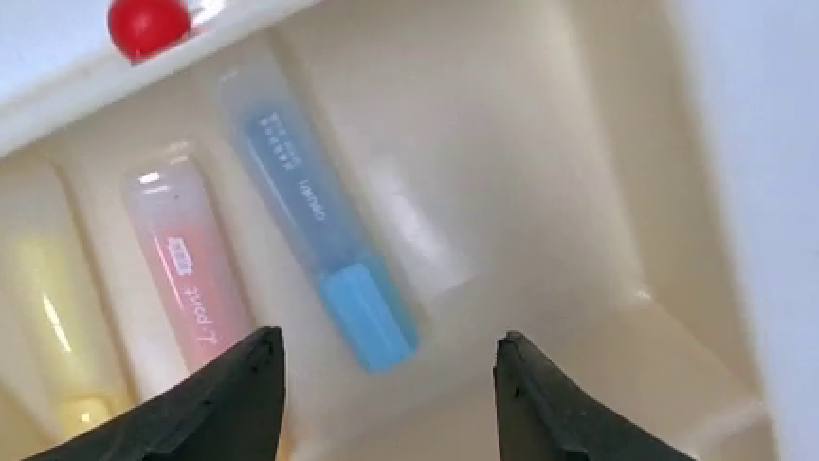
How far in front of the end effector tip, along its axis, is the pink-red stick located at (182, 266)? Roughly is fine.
66mm
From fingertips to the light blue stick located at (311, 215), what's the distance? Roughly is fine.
89mm
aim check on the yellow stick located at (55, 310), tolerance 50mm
no
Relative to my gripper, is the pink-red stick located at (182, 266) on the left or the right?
left
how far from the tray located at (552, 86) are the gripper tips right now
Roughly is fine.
125mm
